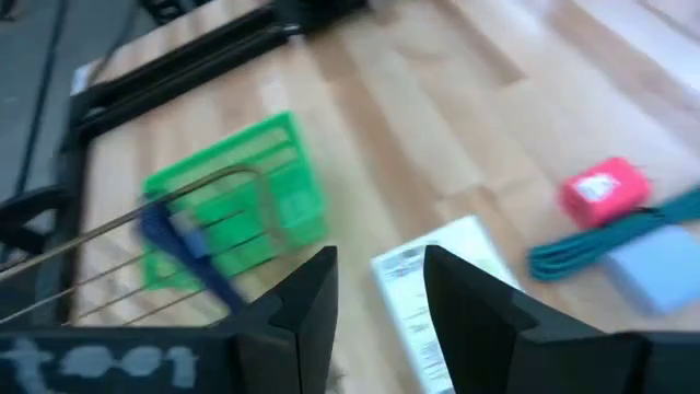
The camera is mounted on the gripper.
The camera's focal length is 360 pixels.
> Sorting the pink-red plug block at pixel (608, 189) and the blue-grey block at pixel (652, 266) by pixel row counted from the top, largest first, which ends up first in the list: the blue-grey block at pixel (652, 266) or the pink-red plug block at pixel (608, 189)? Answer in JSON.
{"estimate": "the blue-grey block"}
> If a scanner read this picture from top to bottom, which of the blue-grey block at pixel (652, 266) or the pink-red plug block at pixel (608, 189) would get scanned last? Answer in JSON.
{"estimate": "the blue-grey block"}
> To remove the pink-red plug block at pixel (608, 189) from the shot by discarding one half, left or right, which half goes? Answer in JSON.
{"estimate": "right"}
